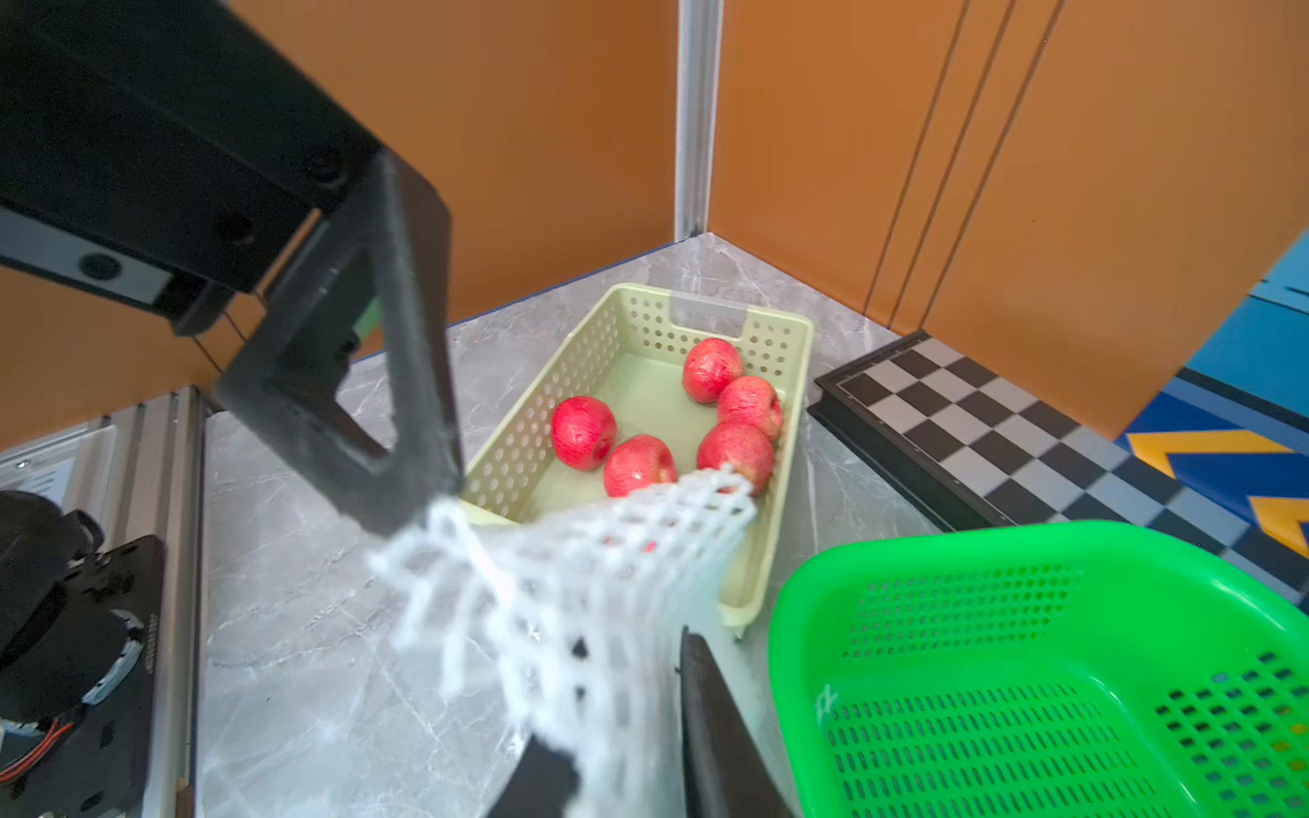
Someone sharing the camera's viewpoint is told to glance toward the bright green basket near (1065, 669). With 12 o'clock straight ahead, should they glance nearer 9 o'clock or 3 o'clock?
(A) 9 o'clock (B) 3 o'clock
(B) 3 o'clock

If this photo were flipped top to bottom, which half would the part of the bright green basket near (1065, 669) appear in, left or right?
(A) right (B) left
(A) right

